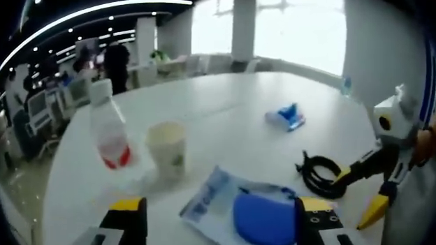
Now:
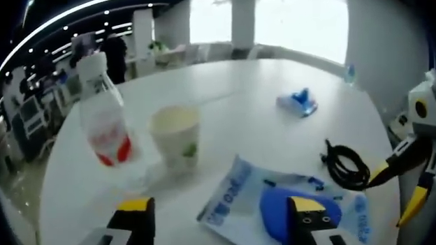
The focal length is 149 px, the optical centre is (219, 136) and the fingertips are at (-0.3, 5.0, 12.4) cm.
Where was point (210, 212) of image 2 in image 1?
[190, 211]
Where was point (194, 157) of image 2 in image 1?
[182, 166]
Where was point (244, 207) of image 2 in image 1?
[219, 209]
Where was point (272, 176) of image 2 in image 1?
[247, 185]
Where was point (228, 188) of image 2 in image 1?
[206, 193]
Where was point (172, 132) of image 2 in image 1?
[163, 145]
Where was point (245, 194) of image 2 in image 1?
[221, 198]
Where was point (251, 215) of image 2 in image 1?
[224, 216]
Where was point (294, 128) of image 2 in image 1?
[278, 142]
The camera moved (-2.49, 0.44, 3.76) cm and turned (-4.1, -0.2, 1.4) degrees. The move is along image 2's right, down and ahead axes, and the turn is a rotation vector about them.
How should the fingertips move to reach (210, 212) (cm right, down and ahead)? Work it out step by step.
In image 1: (190, 211)
Lens distortion: too large to triangulate
Depth ≈ 14.1 cm
Right of the camera ≈ -0.9 cm
Down from the camera ≈ 8.0 cm
Offset = (right, down, depth) − fingertips = (-0.9, 8.0, 14.1) − (-0.3, 5.0, 12.4) = (-0.6, 3.0, 1.7) cm
Between the fingers? no
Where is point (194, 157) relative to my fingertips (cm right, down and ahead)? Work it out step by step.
In image 1: (182, 166)
Lens distortion: too large to triangulate
Depth ≈ 19.2 cm
Right of the camera = (x − centre x) × depth / focal length = (194 − 219) × 19.2 / 149 = -3.2 cm
Down from the camera = (y − centre y) × depth / focal length = (157 − 136) × 19.2 / 149 = 2.7 cm
Offset = (right, down, depth) − fingertips = (-3.2, 2.7, 19.2) − (-0.3, 5.0, 12.4) = (-2.9, -2.3, 6.8) cm
Between the fingers? no
